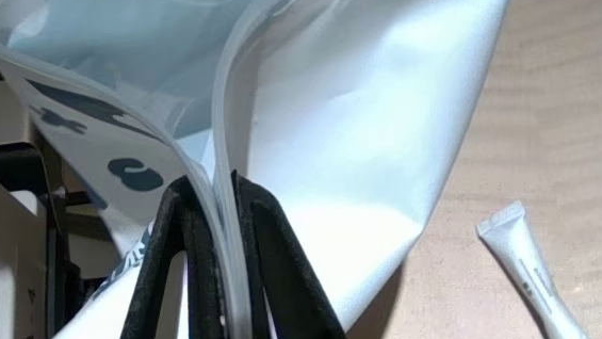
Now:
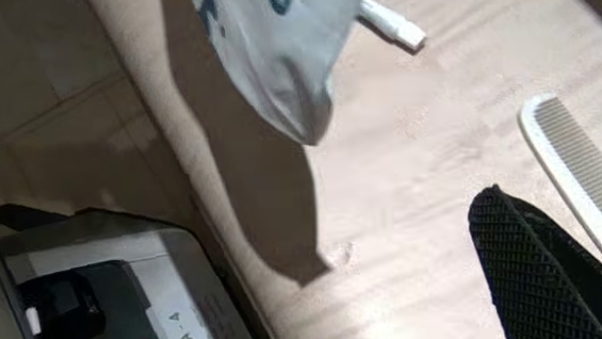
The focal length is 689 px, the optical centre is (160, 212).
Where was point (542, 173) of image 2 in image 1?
out of view
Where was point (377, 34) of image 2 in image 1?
[543, 338]
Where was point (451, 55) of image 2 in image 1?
out of view
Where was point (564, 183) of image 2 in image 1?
out of view
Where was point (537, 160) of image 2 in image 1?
out of view
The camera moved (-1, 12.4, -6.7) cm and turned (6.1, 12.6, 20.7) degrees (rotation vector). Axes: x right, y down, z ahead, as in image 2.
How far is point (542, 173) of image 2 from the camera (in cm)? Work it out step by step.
Match in image 1: out of view, so can't triangulate
Estimated depth ~ 31.1 cm
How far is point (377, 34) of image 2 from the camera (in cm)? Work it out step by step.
Match in image 1: (543, 338)
Lens distortion: small
Without the rotation = (543, 338) rotated by (-6.1, -12.6, -20.7) degrees = (400, 291)
Shift in y = 291 - 34 = 257 px
Pixels from centre = 291 - 212 = 79 px
Depth = (focal length * move down - pixels from centre * move ahead) / shift = (689 * 12.4 - 79 * (-6.7)) / 257 = (8543.6 - (-529.3)) / 257 = 9072.9 / 257 = 35.3 cm
